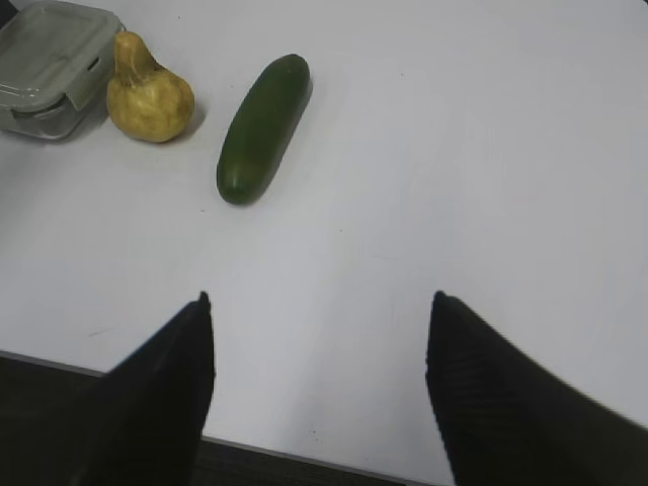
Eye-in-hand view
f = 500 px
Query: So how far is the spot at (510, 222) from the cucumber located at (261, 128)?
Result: 22.1 centimetres
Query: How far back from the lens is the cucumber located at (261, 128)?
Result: 41.8 centimetres
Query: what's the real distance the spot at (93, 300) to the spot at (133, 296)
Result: 2.8 centimetres
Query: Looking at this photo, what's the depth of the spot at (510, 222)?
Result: 41.0 centimetres
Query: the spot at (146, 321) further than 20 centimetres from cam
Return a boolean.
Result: True
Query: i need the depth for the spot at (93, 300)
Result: 36.5 centimetres
